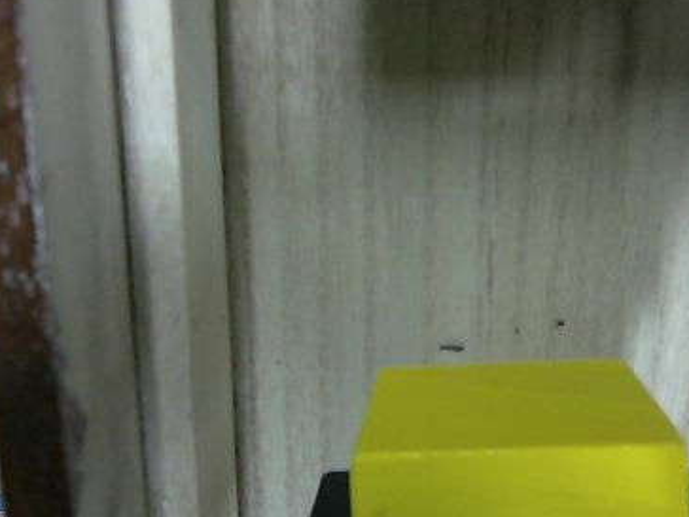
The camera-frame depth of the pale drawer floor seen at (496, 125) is 0.18 m.
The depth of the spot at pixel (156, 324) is 0.15 m.
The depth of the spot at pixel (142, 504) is 0.16 m.
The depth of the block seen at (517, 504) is 0.13 m.
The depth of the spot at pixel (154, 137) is 0.14 m.
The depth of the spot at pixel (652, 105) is 0.18 m.
